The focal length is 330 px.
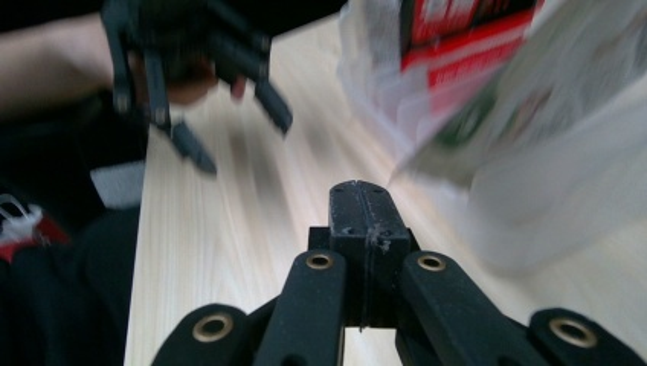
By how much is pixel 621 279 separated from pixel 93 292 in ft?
1.32

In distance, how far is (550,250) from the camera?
18.5 centimetres

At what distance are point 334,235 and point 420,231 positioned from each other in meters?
0.16

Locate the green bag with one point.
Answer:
[518, 93]

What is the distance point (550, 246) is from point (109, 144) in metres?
1.33

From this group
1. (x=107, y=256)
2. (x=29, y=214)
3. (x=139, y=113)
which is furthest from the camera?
(x=29, y=214)

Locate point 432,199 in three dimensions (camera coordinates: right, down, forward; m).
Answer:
(0.075, 0.011, 0.226)

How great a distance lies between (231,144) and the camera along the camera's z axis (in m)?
0.35

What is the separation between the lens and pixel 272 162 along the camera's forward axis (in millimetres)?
311

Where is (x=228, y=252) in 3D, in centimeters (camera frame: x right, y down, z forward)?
(-7.1, 5.2, 24.7)

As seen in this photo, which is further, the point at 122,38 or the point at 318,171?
the point at 318,171

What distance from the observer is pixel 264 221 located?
0.26m

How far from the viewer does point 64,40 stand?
0.890 ft

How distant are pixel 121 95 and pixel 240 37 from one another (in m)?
0.09

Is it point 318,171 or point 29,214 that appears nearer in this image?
point 318,171

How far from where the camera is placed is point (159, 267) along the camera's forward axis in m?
0.25

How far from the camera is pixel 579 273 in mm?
178

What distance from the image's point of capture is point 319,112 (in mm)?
349
